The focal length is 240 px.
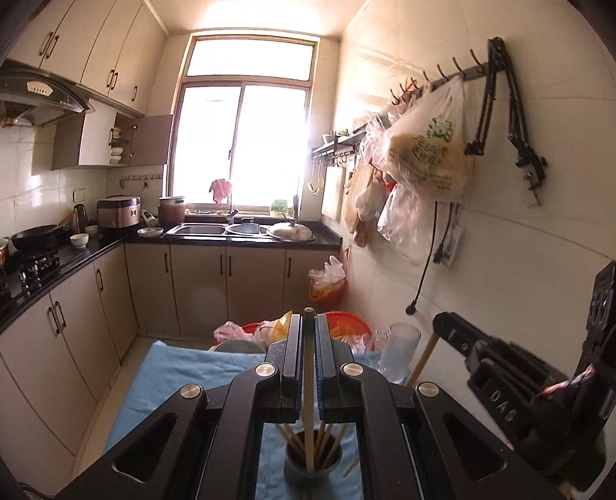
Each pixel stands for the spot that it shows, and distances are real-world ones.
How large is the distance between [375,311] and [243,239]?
34.54 inches

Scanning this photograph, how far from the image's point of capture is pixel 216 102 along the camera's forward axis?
5.665 feet

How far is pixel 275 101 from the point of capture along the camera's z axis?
5.956 ft

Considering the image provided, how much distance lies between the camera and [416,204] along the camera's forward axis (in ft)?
2.316

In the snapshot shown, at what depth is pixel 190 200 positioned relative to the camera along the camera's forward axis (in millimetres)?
1920

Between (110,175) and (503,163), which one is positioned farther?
(110,175)

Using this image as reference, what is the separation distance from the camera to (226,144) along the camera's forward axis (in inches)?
72.87

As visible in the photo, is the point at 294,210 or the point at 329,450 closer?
the point at 329,450

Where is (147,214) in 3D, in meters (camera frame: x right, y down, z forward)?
(-1.310, -0.303, 1.668)

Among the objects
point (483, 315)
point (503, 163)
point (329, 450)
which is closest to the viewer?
point (329, 450)

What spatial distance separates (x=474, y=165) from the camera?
1.693 feet

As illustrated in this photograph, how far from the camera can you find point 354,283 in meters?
1.310

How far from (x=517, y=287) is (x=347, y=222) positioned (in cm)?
85.1

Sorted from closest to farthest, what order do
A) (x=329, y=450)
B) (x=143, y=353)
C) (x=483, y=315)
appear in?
1. (x=329, y=450)
2. (x=483, y=315)
3. (x=143, y=353)

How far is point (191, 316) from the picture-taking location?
1.503 meters

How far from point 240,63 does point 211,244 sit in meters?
1.672

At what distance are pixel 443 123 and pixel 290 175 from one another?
1.657 meters

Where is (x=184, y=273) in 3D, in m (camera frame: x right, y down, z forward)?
(-0.794, 0.147, 1.413)

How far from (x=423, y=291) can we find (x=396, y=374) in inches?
12.53

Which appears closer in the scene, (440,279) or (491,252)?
(491,252)

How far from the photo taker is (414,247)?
28.27 inches

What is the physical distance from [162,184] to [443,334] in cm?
213.3

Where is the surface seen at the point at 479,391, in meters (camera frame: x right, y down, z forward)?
(0.085, 0.069, 0.083)
